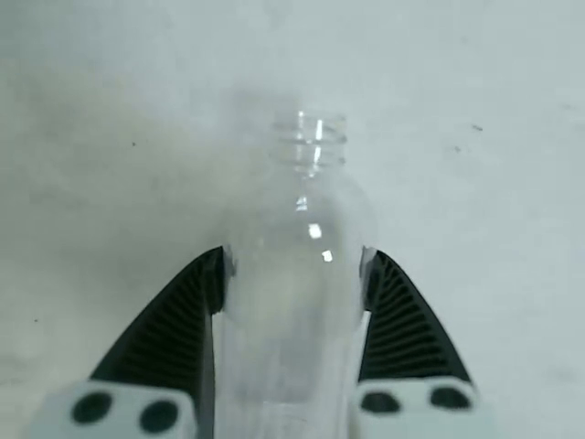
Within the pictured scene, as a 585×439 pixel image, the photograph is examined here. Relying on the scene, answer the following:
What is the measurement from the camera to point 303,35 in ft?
0.35

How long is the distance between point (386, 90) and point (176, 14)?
5.8 centimetres

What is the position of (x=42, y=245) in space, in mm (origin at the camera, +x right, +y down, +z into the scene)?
(-80, 8, 128)

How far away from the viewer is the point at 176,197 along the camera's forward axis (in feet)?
0.40

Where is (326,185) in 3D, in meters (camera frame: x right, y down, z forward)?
(0.007, -0.010, 0.117)

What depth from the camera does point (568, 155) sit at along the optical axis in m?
0.12

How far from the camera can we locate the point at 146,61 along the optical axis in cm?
11.0

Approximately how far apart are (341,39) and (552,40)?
0.178 ft

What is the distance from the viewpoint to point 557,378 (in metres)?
0.14

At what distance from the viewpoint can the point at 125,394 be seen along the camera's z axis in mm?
76

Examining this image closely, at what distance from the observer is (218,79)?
0.11 metres

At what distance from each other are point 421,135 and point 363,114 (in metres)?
0.02

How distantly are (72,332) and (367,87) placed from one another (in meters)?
0.12

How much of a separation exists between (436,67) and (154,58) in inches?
2.94

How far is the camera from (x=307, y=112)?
11.2cm

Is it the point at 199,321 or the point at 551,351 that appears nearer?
the point at 199,321

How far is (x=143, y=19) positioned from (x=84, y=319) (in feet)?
0.31

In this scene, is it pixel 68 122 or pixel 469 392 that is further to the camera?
pixel 68 122

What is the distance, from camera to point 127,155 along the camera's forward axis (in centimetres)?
11.8

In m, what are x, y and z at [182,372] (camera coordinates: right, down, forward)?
(-0.025, 0.032, 0.087)
